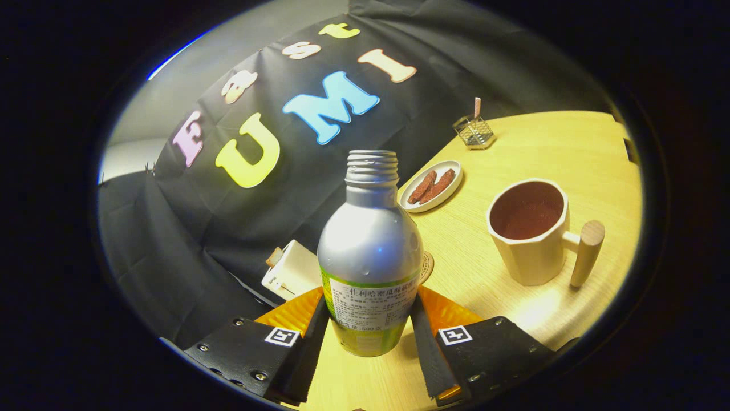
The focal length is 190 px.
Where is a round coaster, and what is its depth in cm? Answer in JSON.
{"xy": [428, 268], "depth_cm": 30.7}
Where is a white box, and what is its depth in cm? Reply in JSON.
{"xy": [290, 269], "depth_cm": 40.7}
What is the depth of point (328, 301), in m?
0.11
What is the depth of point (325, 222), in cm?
72.6
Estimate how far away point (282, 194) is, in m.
0.68
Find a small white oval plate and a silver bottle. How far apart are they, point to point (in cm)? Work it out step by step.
Small white oval plate: pixel (412, 187), depth ≈ 57.2 cm
Silver bottle: pixel (371, 250), depth ≈ 8.5 cm
Offset across the image ≈ 17.2 cm
Depth offset = 57.2 - 8.5 = 48.7 cm
Total distance = sqrt(offset across the image^2 + depth offset^2) = sqrt(17.2^2 + 48.7^2) = 51.6 cm
